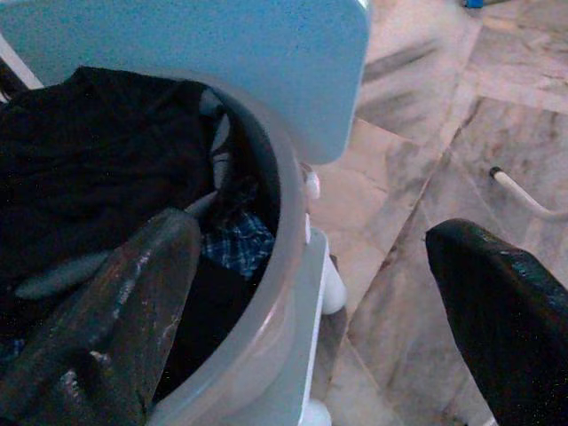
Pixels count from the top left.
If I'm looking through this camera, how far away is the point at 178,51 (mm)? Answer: Approximately 337 millimetres.
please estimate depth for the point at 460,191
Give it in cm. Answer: Approximately 87.6 centimetres.
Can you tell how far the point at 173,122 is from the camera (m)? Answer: Approximately 0.285 metres.
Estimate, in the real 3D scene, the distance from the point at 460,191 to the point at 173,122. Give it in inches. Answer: Approximately 31.0 inches.
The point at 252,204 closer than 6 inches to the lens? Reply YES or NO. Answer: NO.
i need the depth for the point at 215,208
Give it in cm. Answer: Approximately 25.8 centimetres.
